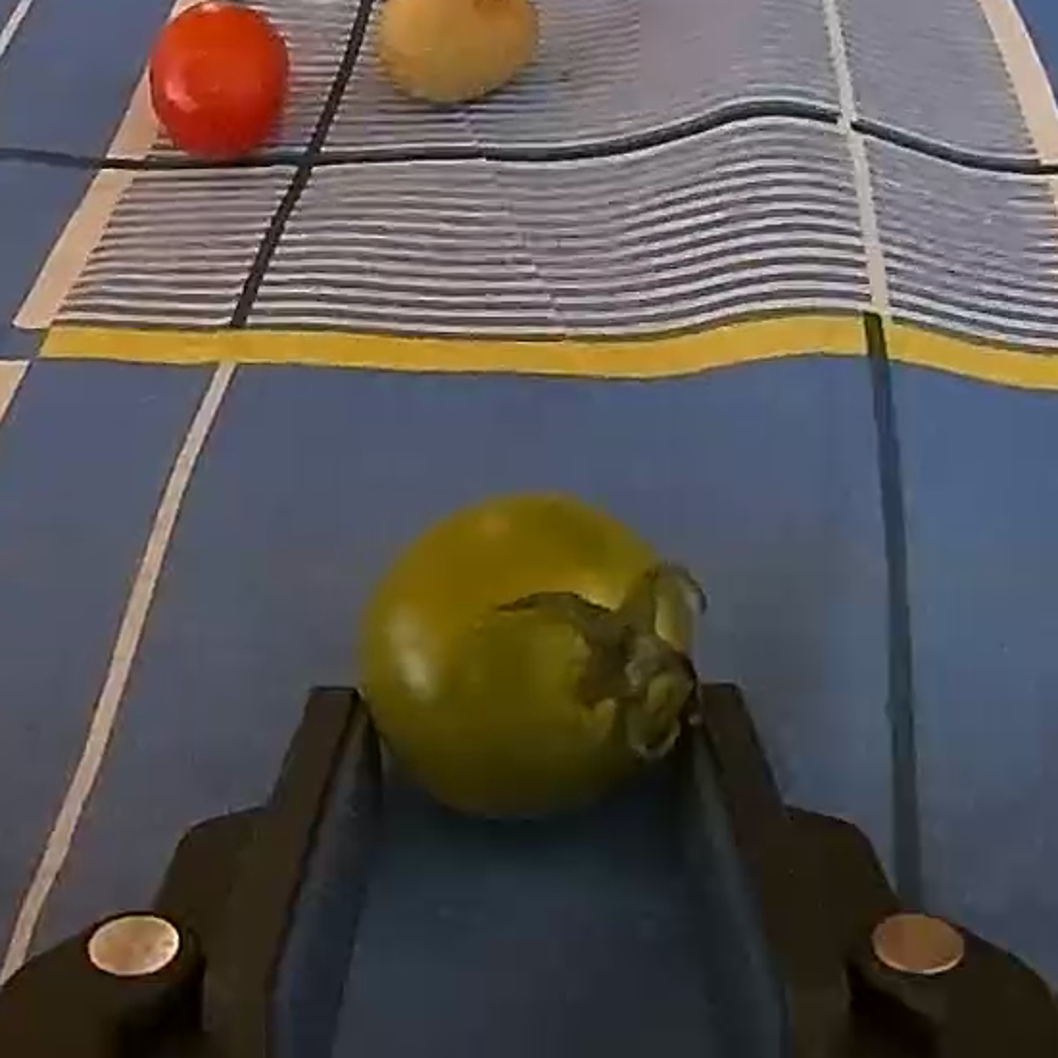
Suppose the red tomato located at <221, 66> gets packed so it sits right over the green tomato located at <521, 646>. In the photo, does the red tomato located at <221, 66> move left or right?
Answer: Right.
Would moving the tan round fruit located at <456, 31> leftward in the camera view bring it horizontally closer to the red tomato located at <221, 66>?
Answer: Yes.
